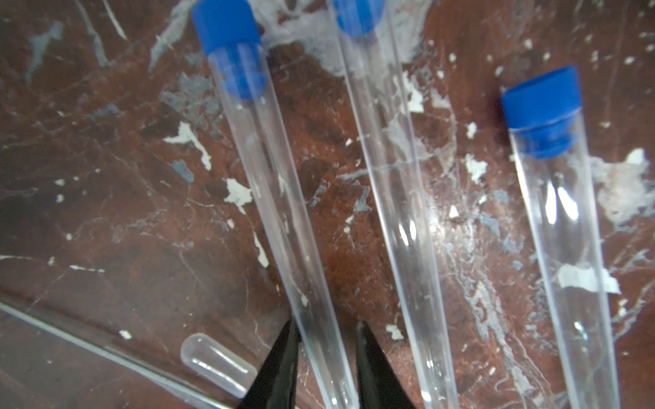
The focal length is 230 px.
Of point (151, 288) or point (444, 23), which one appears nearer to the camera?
point (444, 23)

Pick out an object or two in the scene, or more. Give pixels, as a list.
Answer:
- thin clear pipette [216,361]

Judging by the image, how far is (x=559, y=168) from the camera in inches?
3.00

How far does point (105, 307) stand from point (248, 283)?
0.065 metres

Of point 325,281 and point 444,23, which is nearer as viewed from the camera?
point 444,23

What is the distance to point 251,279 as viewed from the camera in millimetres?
92

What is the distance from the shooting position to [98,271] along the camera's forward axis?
9.3 centimetres

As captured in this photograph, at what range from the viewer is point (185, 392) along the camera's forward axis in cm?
10.9

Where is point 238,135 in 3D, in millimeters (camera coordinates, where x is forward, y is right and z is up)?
(76, -29, 21)

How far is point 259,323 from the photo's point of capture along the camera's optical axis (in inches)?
3.83

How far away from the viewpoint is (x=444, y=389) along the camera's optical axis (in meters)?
0.103

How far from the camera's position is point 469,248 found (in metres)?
0.085

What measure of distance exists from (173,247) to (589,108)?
0.489 feet

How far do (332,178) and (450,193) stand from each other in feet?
0.136

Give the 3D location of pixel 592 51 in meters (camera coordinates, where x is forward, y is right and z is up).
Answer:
(0.067, 0.078, 0.042)

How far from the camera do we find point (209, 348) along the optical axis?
10.1 cm

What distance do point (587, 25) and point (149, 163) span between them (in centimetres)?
14.2
